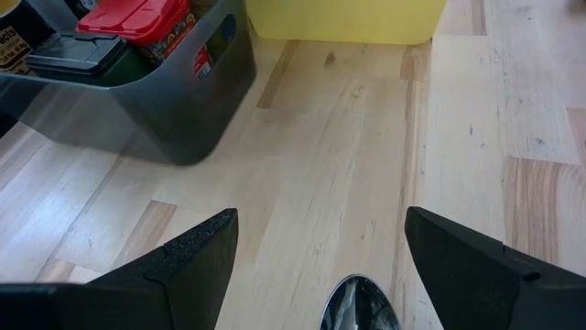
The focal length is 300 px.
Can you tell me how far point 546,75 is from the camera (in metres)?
0.218

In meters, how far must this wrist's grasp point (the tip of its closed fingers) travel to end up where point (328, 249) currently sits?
0.065

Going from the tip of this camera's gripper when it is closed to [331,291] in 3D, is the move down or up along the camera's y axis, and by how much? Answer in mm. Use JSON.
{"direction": "down", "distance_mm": 45}

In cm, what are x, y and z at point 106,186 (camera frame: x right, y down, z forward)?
(-13.9, 1.3, 21.7)

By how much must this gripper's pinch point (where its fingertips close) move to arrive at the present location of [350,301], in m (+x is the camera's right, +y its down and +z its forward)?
(0.014, 0.040, 0.021)

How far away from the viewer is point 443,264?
0.273 ft

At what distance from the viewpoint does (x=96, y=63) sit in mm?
159

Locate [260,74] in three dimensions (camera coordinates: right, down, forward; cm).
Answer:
(-3.2, -8.4, 26.5)

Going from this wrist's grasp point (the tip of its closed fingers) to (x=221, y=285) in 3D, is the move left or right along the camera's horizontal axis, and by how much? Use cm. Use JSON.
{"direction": "left", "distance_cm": 3.3}

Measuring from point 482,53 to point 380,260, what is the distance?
0.643ft

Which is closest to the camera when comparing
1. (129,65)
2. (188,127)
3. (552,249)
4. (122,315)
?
(122,315)

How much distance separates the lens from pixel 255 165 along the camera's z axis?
0.209 meters

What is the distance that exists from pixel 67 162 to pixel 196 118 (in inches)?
5.01

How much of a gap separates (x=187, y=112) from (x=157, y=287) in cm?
15.1

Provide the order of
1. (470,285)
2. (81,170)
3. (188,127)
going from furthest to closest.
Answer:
(81,170), (188,127), (470,285)

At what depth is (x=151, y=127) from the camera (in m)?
0.183

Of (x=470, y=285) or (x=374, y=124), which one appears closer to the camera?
(x=470, y=285)

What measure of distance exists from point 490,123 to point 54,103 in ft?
0.939

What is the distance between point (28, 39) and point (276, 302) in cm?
22.8

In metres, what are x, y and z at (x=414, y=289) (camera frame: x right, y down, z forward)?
(0.060, 0.061, 0.150)

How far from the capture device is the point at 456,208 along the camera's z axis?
0.171 meters

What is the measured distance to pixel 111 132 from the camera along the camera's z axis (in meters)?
0.202

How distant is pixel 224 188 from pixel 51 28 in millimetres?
165

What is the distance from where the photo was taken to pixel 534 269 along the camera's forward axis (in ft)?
0.202

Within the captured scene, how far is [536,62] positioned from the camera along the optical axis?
226 mm

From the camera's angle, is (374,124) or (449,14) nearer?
(374,124)

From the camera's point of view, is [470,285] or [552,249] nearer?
[470,285]
